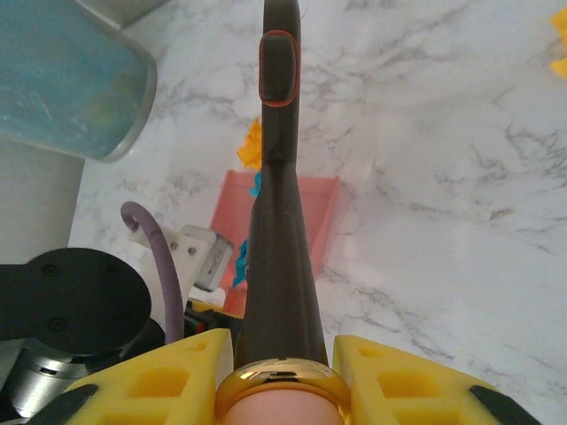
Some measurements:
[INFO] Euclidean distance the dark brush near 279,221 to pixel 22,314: 4.3 in
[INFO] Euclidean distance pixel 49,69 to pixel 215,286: 15.1 in
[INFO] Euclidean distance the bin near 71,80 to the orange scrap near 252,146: 11.4 in
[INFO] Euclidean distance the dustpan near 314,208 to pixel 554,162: 7.3 in
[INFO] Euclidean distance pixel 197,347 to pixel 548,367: 9.1 in
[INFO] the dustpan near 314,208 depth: 13.1 in
